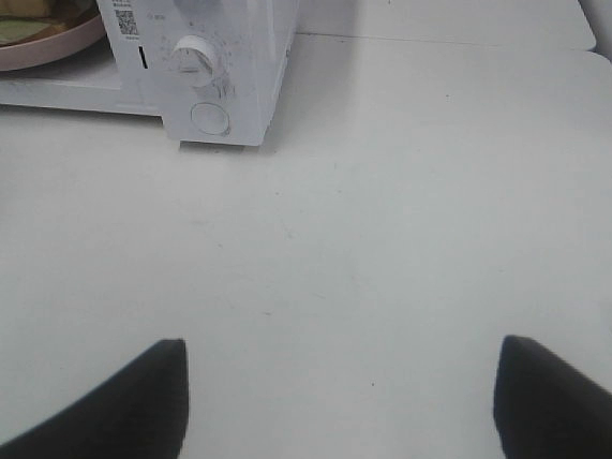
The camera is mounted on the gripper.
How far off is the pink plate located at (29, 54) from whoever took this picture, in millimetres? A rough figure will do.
493mm
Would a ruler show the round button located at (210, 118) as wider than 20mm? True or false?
True
